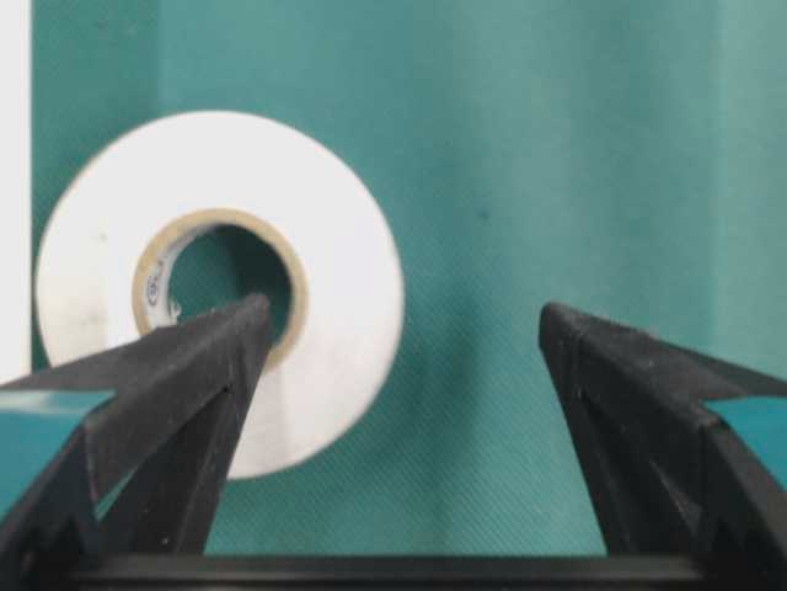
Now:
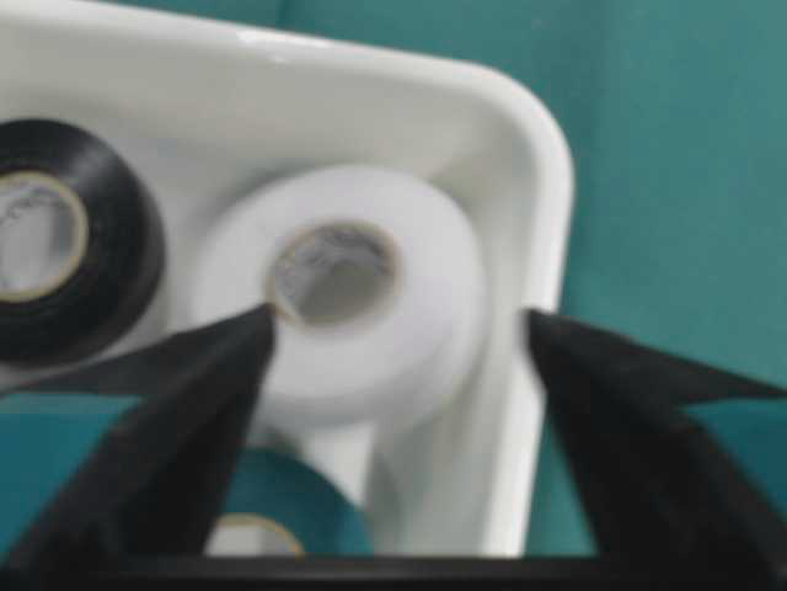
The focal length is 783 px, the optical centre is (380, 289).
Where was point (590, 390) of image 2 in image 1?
on the gripper
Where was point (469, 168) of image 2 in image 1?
out of view
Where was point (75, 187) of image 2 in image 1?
out of view
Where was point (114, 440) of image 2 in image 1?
on the gripper
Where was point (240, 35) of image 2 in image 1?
out of view
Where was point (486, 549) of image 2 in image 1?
out of view
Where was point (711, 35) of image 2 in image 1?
out of view
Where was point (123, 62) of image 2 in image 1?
out of view
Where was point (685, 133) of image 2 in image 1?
out of view
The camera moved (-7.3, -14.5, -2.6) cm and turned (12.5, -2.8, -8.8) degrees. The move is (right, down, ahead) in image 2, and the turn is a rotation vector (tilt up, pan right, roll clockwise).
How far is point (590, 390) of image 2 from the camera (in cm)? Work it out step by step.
Same point in image 1: it moves with the camera, so can't triangulate
Estimated depth ≈ 12.7 cm
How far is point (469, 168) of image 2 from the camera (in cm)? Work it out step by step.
Same point in image 1: out of view, so can't triangulate
Estimated depth ≈ 23.2 cm
